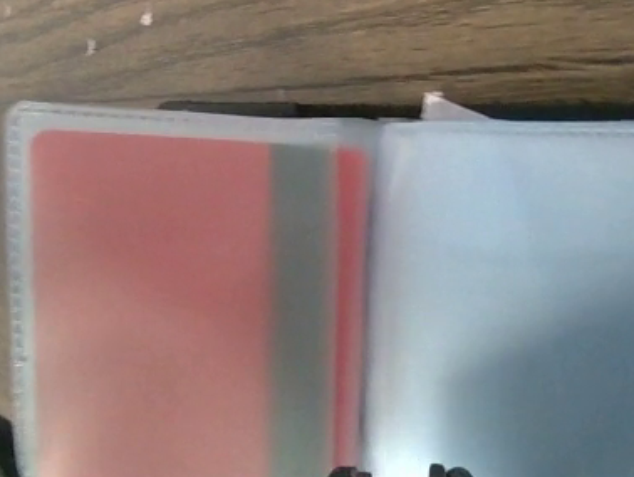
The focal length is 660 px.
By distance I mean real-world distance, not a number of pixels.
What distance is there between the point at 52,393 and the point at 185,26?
0.10 m

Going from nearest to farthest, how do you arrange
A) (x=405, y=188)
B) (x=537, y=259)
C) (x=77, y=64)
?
(x=537, y=259), (x=405, y=188), (x=77, y=64)

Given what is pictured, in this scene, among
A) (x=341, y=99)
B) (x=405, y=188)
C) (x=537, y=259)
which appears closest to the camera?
(x=537, y=259)

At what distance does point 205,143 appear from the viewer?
0.349 ft

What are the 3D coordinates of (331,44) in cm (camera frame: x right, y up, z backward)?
(0.3, 3.9, -13.5)

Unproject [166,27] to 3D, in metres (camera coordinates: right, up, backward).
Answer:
(-0.039, 0.055, -0.179)

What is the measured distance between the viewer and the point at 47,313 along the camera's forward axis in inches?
4.04

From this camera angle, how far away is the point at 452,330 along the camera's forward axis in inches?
3.96

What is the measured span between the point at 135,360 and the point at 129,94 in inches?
4.28

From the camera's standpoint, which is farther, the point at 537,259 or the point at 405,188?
the point at 405,188

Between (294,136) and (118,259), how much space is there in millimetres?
34

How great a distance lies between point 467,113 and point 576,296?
0.04 m

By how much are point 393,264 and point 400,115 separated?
30mm

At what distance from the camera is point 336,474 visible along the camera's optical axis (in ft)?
0.29

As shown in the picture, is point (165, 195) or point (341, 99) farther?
point (341, 99)

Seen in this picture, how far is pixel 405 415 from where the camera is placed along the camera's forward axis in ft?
0.36

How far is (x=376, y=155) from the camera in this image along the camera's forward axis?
11.6 centimetres

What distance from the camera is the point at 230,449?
0.11 m

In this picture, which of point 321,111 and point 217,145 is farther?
point 321,111

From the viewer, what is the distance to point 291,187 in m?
0.11

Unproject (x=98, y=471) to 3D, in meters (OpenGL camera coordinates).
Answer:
(-0.035, -0.037, -0.107)

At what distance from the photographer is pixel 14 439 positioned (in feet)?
0.35
